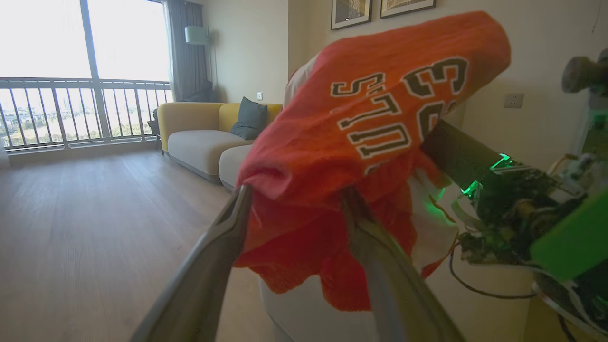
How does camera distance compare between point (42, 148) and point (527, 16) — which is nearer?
point (527, 16)

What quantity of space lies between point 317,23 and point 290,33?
276mm

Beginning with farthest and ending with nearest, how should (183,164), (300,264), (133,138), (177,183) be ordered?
1. (133,138)
2. (183,164)
3. (177,183)
4. (300,264)

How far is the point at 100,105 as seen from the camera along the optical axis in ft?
8.75

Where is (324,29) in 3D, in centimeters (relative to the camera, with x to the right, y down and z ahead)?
(19.4, -121.1, 208.3)

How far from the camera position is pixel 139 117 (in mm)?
2954

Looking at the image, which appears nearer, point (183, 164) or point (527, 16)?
point (527, 16)

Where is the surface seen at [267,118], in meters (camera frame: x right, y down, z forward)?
(-0.293, -0.375, 1.928)

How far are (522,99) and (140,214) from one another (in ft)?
7.38

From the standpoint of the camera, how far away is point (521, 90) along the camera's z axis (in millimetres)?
1195

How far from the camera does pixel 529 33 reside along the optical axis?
1140 mm

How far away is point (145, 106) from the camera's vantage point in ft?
9.75

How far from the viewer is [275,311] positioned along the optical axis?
2.028 ft

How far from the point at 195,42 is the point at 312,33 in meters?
1.64

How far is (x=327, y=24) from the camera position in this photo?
2.05 meters

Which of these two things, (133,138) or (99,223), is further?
(133,138)

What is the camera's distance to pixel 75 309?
0.74m

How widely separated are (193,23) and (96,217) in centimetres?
274.5

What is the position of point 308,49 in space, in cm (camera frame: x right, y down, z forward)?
(5.6, -109.6, 222.2)

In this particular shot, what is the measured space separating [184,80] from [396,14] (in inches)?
105.08

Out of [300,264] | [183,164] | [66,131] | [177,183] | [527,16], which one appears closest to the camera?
[300,264]

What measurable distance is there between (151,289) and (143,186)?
3.881 ft

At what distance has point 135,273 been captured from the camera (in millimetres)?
919
